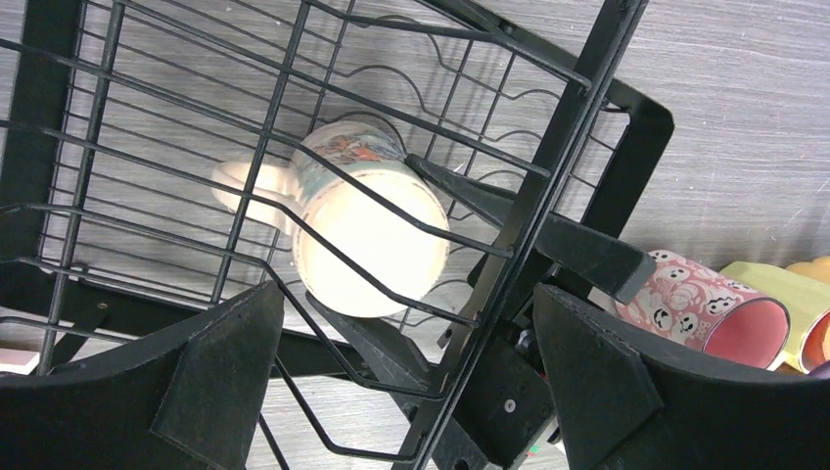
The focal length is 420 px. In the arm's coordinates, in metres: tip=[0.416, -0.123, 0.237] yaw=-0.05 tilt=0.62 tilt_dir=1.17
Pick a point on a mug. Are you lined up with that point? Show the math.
Mug: at (401, 255)
Spot straight below the gripper: (383, 246)
Gap right in the picture ≈ 0.009 m
Gap up in the picture ≈ -0.006 m
Picture right, in the arm's axes = (cos(yaw), sin(yaw)) = (cos(-0.05), sin(-0.05)) = (0.999, -0.050)
Picture up, in the arm's axes = (-sin(yaw), cos(yaw)) = (0.050, 0.999)
Move = gap right * picture right + gap up * picture up = 0.009 * (0.999, -0.050) + (-0.006) * (0.050, 0.999) = (0.009, -0.006) m
Target = tip + move = (0.416, -0.123) + (0.009, -0.006) = (0.425, -0.129) m
Distance to move = sqrt(0.009^2 + (-0.006)^2) = 0.011 m
Lined up (within 0.02 m)? 0.011 < 0.02, so yes
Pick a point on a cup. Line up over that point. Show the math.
Cup: at (696, 307)
Spot straight below the gripper: (383, 246)
Gap right in the picture ≈ 0.278 m
Gap up in the picture ≈ -0.098 m
Picture right, in the arm's axes = (cos(yaw), sin(yaw)) = (cos(-0.05), sin(-0.05)) = (0.999, -0.050)
Picture up, in the arm's axes = (-sin(yaw), cos(yaw)) = (0.050, 0.999)
Move = gap right * picture right + gap up * picture up = 0.278 * (0.999, -0.050) + (-0.098) * (0.050, 0.999) = (0.273, -0.112) m
Target = tip + move = (0.416, -0.123) + (0.273, -0.112) = (0.689, -0.235) m
Distance to move = sqrt(0.273^2 + (-0.112)^2) = 0.295 m
Lined up before moving (within 0.02 m)? 0.295 >= 0.02, so no
